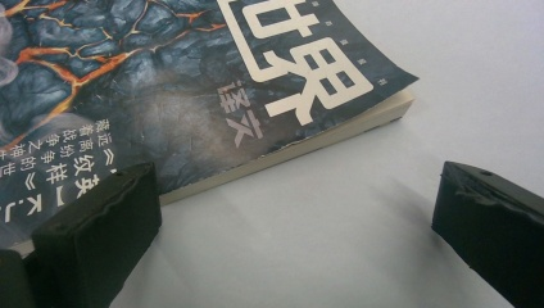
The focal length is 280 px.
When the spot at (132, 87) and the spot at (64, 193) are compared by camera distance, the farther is the spot at (132, 87).
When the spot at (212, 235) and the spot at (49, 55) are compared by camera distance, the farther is the spot at (49, 55).
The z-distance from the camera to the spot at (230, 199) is 10.9 centimeters.
